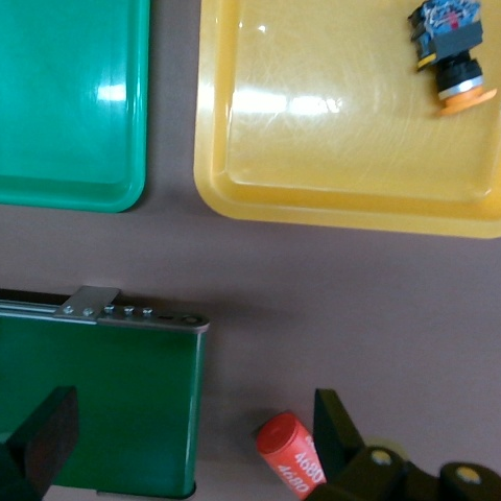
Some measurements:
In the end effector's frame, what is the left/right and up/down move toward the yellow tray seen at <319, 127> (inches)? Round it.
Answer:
Go 3 inches right and 5 inches up.
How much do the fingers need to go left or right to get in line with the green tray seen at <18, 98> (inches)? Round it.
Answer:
6 inches left, roughly.
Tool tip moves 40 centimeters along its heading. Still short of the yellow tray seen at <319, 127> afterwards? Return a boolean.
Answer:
False
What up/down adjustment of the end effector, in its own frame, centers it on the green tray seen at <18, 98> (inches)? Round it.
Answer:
You'd move 6 inches up.
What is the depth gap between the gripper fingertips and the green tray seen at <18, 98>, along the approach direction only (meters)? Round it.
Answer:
Around 0.18 meters to go.
